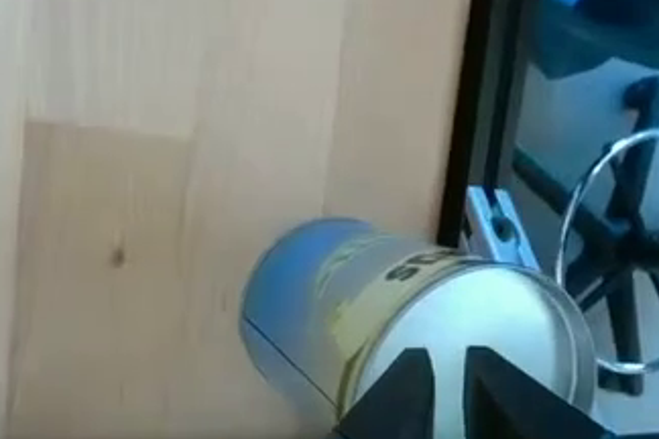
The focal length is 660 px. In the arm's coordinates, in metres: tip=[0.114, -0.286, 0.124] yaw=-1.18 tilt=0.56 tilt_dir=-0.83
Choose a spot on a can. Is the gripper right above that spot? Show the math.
Can: at (361, 293)
Going straight down, the gripper lands at: (213, 264)
Error right in the picture ≈ 0.014 m
Error up in the picture ≈ 0.003 m
Picture right, in the arm's axes = (cos(yaw), sin(yaw)) = (cos(-1.18), sin(-1.18)) = (0.381, -0.925)
Picture up, in the arm's axes = (-sin(yaw), cos(yaw)) = (0.925, 0.381)
Move = error right × picture right + error up × picture up = 0.014 × (0.381, -0.925) + 0.003 × (0.925, 0.381) = (0.008, -0.012) m
New position = tip + move = (0.114, -0.286) + (0.008, -0.012) = (0.122, -0.298) m
Distance to move = √(0.008² + (-0.012)²) = 0.014 m
Lined up (within 0.02 m)? 0.014 < 0.02, so yes
